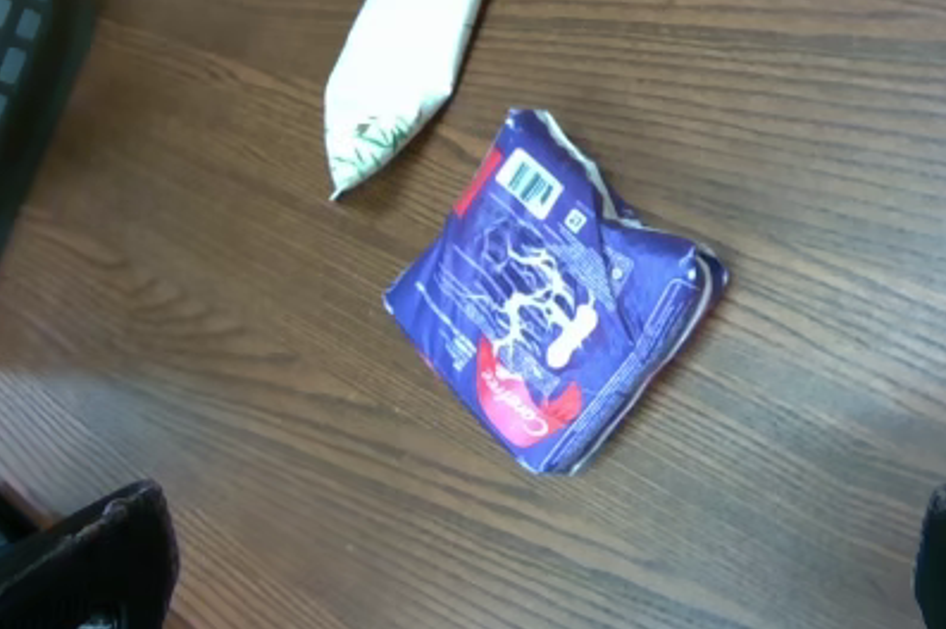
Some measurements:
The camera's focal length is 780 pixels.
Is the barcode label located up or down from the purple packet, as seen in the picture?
up

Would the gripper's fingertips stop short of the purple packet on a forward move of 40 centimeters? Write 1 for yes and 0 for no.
0

